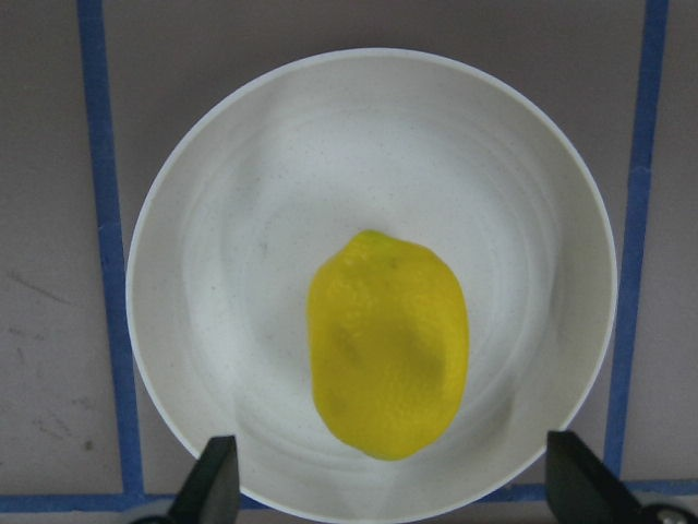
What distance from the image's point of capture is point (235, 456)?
0.143 meters

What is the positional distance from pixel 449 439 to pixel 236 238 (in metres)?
0.136

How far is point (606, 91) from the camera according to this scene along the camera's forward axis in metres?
0.219

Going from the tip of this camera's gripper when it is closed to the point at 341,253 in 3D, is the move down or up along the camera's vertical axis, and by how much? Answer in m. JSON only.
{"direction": "up", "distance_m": 0.061}

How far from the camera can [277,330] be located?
22.9 cm

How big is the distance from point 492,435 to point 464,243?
90 millimetres

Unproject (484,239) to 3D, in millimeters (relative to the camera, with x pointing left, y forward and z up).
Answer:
(-59, 226, 10)

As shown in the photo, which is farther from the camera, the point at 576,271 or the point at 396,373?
the point at 576,271

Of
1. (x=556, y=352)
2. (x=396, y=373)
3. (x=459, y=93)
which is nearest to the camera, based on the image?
(x=396, y=373)

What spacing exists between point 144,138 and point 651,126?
0.720 ft

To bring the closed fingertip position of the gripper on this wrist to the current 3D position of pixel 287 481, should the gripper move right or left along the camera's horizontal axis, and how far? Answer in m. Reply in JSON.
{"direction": "left", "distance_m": 0.040}

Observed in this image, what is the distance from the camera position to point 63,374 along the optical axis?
0.763ft

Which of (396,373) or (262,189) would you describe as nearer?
(396,373)

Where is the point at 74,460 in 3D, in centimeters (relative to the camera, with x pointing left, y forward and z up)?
(13.2, 24.1, -9.5)

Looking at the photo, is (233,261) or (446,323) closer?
(446,323)

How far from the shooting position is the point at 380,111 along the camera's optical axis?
0.210 m

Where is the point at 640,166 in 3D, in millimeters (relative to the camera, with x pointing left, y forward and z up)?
(-129, 226, 43)

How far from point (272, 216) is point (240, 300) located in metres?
0.040

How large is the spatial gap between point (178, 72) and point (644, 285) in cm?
22.8

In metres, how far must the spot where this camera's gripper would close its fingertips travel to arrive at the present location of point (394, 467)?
0.088

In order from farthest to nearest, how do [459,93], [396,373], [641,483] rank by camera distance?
[641,483], [459,93], [396,373]

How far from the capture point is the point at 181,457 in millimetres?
244

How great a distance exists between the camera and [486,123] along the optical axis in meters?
0.207

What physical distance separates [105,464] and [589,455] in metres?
0.217

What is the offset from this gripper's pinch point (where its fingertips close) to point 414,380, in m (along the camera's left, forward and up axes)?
(-0.009, 0.008, 0.018)

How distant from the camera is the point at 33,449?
23.9 cm

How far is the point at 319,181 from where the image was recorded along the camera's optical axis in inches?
8.53
